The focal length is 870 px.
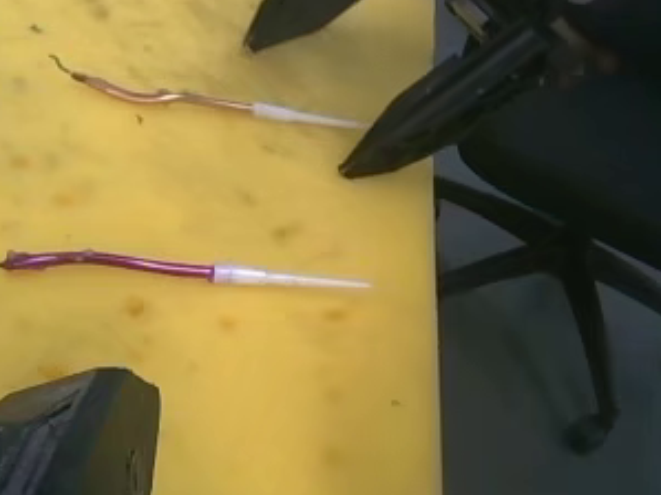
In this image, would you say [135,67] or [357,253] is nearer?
[357,253]

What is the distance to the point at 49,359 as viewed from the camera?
0.669 ft

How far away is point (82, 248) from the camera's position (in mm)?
236

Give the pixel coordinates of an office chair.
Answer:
[633,166]

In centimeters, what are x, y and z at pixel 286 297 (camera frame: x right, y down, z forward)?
(-1.3, 1.4, 24.6)

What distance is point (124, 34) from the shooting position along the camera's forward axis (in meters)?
0.331

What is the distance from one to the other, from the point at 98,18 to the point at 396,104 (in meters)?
0.120

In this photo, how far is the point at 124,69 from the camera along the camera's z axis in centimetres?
31.2

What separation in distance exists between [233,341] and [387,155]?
0.104 m

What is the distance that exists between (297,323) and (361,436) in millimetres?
40

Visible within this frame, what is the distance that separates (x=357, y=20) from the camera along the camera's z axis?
0.397 m

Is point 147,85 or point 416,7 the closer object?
point 147,85

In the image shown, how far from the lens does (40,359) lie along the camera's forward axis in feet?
0.667

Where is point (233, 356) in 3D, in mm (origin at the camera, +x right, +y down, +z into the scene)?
(-25, 28, 222)

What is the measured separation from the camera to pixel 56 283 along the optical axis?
224 millimetres

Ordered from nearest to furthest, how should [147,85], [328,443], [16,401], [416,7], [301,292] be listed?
[16,401] < [328,443] < [301,292] < [147,85] < [416,7]

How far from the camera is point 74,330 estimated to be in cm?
21.3

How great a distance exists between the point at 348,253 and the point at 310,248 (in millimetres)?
12
